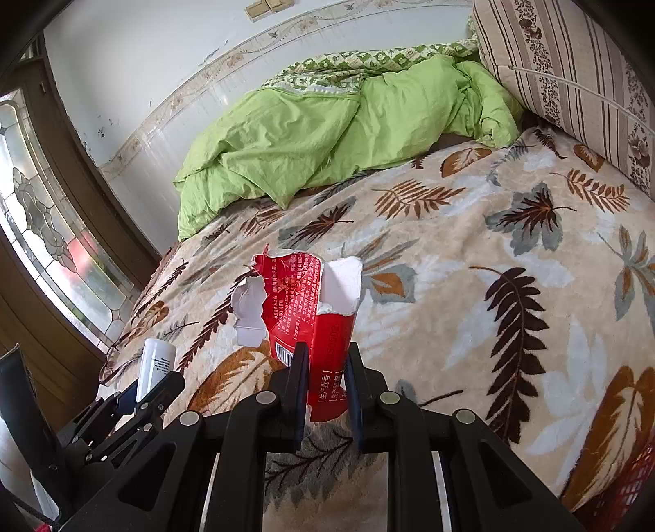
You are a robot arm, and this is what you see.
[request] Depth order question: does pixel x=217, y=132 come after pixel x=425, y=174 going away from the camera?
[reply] Yes
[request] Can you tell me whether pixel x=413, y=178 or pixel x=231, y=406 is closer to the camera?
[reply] Pixel x=231, y=406
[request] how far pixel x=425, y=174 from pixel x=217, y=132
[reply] Approximately 555 mm
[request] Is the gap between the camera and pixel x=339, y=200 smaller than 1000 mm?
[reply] Yes
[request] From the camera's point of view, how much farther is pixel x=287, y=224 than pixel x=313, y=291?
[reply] Approximately 382 mm
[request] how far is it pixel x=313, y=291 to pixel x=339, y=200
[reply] Approximately 416 mm
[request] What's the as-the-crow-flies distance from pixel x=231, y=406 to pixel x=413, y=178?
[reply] Approximately 478 mm
